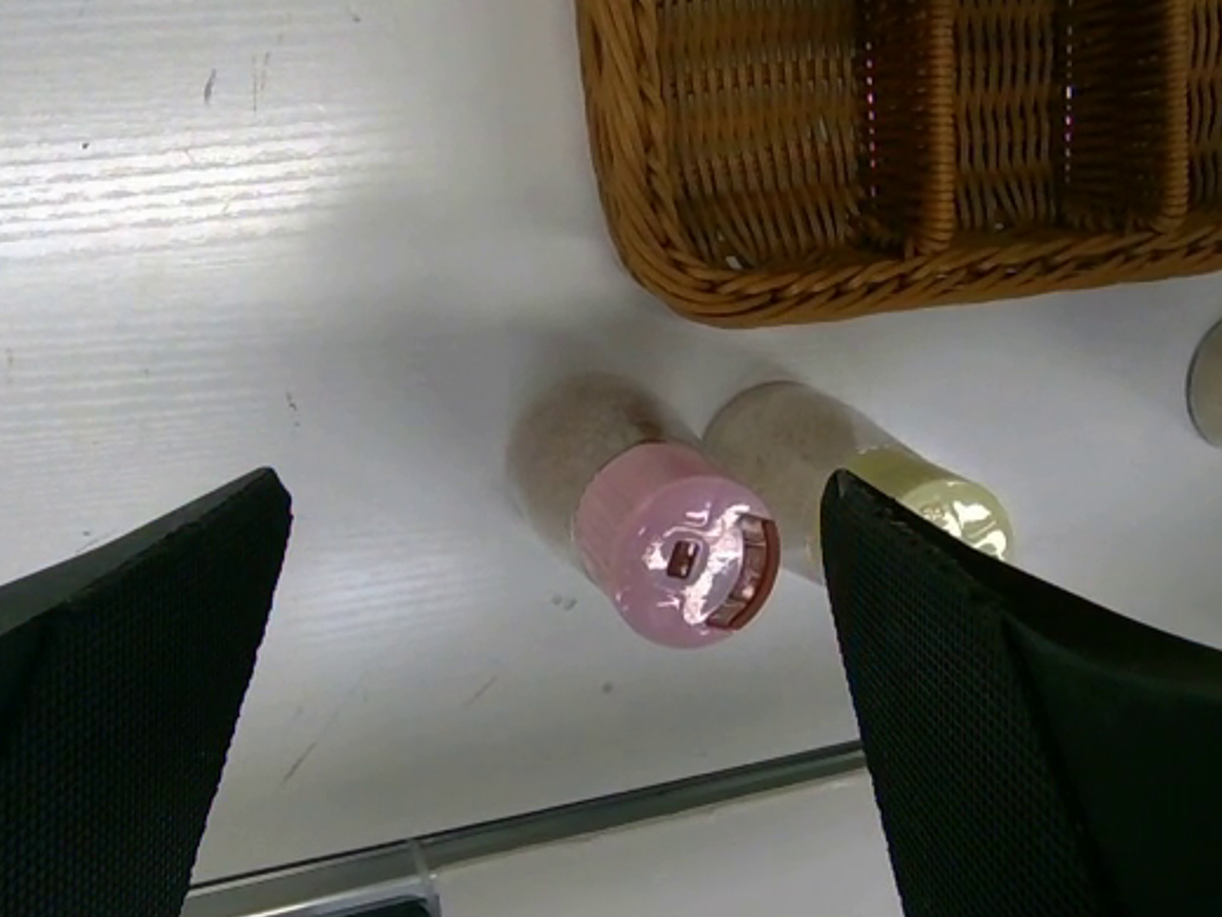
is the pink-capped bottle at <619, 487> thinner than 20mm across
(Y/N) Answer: N
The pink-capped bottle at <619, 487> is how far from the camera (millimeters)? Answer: 240mm
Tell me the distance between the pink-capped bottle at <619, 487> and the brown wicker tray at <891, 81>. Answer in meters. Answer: 0.17m
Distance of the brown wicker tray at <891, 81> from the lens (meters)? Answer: 0.30m
